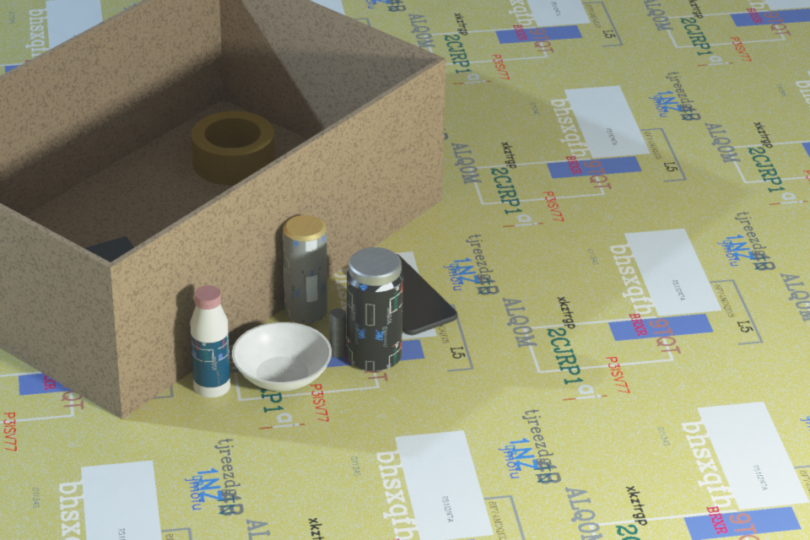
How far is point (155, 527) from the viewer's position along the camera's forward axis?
253.6 cm

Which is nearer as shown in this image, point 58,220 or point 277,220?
point 277,220

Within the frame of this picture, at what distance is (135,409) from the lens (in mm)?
2699

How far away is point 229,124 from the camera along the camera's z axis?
10.279 ft

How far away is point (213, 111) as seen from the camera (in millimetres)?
3229

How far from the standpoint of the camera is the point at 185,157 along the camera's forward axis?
10.282ft

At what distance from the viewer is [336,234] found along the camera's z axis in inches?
113.85

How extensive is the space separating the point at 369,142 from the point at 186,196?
316 mm

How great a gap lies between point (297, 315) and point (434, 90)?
353 millimetres

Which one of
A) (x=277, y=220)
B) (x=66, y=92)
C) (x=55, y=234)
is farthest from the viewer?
(x=66, y=92)

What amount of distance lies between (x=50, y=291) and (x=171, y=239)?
0.16 metres

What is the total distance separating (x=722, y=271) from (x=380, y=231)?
444 mm

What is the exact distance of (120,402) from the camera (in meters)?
2.67

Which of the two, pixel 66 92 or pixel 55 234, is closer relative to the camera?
pixel 55 234

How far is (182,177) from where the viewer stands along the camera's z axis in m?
3.09

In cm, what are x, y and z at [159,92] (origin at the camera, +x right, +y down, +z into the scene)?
(-33.6, -24.3, 313.8)

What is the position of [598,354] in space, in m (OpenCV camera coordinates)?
(0.237, 0.104, 2.797)
